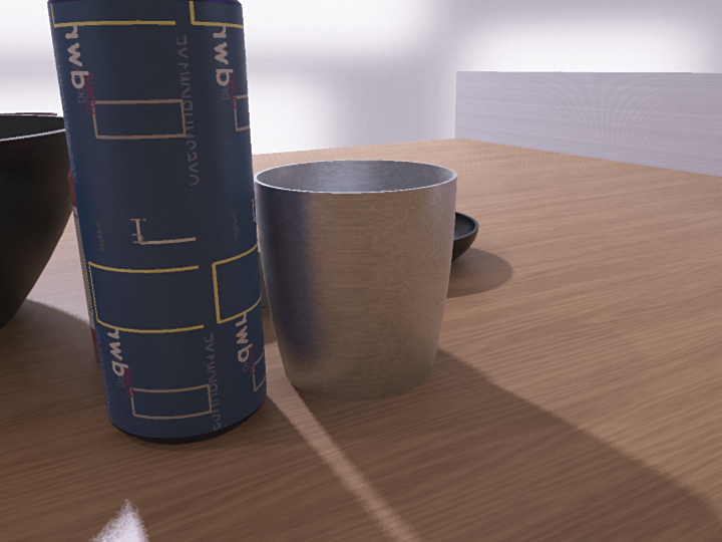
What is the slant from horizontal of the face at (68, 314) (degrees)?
0
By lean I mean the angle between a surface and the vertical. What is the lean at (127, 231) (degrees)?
0
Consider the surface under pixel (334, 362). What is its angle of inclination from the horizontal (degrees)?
81
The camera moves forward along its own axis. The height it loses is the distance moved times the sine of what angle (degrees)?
18
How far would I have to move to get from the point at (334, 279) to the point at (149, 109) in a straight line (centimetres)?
7.6
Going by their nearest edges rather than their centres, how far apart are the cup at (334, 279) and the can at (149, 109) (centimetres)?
0.4
